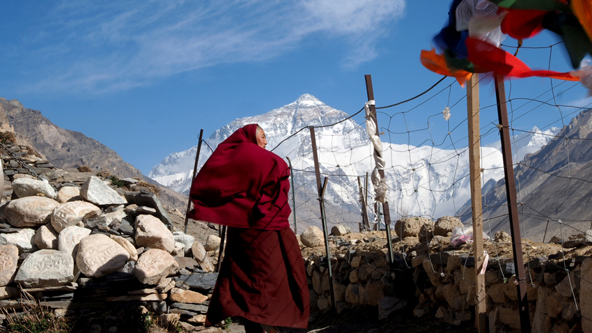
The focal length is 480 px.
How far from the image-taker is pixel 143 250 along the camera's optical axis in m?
6.01

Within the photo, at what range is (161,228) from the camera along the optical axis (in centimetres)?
625

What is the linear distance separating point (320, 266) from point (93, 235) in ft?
9.96

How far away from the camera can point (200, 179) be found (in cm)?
399

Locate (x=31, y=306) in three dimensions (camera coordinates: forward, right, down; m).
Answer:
(5.06, -2.80, 1.49)

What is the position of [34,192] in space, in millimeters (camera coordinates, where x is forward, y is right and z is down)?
(6797, -3728, 372)

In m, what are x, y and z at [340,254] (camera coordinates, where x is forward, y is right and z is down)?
(6.63, 0.62, 1.23)

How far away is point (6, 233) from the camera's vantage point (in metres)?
5.84

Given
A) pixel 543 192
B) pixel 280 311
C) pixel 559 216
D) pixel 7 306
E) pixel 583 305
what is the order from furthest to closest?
pixel 543 192, pixel 559 216, pixel 7 306, pixel 280 311, pixel 583 305

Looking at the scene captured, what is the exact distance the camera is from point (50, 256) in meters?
5.33

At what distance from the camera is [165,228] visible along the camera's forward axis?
6336 millimetres

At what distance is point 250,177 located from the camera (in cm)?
392

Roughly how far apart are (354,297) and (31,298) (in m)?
3.61

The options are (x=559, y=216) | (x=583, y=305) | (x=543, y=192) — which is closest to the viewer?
(x=583, y=305)

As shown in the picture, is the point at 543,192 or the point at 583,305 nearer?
the point at 583,305

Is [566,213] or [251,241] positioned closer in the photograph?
[251,241]

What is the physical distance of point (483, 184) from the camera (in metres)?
3.90

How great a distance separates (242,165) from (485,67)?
6.52ft

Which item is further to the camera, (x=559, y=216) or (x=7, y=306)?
(x=559, y=216)

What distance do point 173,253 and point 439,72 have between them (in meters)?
4.19

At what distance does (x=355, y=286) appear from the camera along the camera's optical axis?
575 centimetres

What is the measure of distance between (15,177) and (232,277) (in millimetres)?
9788

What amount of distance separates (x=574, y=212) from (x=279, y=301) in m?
51.4
